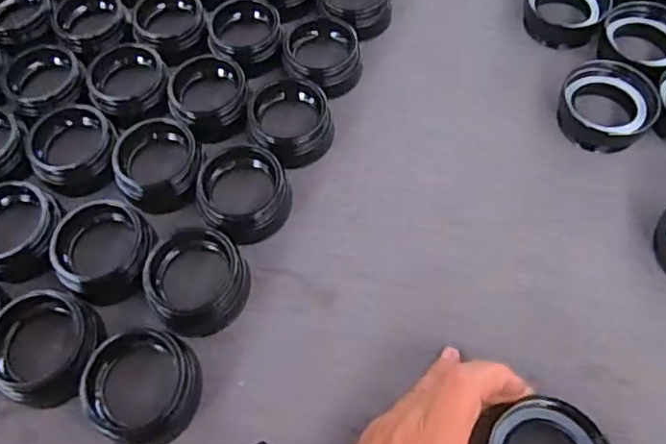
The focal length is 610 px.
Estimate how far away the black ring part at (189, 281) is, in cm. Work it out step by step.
Edges: (196, 227), (196, 337)
Real size ≈ 7.1 cm
Size in the image = 337 − 227 = 110 px
Distance from the camera = focal length × real size / size in the image = 610 × 7.1 / 110 = 39.4 cm
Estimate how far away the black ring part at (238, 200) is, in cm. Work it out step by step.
Edges: (243, 144), (243, 244)
Real size ≈ 7.0 cm
Size in the image = 244 − 144 = 100 px
Distance from the camera = focal length × real size / size in the image = 610 × 7.0 / 100 = 42.7 cm
